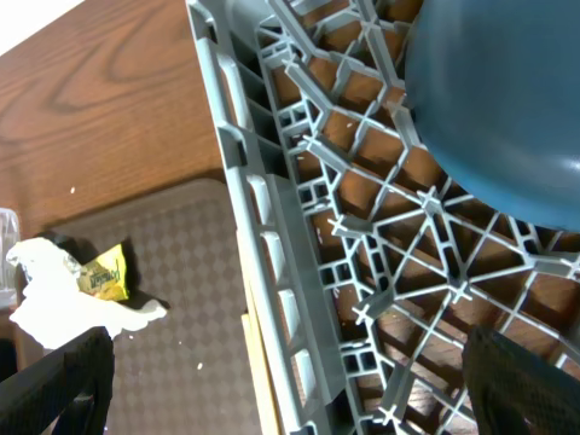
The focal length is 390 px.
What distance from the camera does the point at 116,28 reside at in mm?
434

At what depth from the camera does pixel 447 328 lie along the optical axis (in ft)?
0.920

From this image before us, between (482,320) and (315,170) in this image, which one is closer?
(482,320)

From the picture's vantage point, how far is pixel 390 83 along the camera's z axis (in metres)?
0.295

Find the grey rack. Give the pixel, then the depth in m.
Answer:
(311, 242), 0.311 m

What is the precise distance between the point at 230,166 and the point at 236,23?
0.142 meters

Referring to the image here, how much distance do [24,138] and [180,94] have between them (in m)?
0.233

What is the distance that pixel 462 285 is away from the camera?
0.251 meters

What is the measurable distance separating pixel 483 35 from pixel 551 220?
0.329 feet

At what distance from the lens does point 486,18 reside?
0.190m

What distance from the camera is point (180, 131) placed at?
1.277ft

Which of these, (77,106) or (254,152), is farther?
(77,106)

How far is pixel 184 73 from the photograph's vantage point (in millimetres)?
393

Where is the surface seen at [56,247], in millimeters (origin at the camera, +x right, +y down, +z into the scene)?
(-244, 31, 411)

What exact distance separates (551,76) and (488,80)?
0.086ft

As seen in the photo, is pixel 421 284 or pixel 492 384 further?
pixel 421 284

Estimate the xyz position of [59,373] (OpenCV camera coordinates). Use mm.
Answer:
(-45, 30, 76)

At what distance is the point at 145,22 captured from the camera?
41.8 cm

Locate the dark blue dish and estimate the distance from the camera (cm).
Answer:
(551, 109), 17.7 cm
